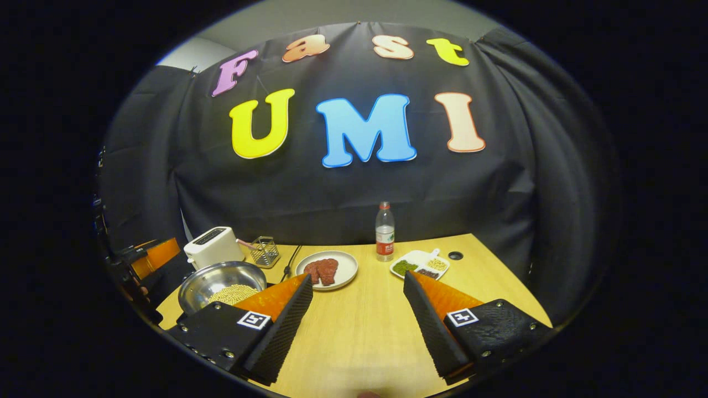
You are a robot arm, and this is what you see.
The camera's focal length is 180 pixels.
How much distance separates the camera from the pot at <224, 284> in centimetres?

35.5 cm

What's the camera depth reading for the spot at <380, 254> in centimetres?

58.3 cm

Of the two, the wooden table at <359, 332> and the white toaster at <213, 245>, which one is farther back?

the white toaster

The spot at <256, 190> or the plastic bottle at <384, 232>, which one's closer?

the plastic bottle at <384, 232>

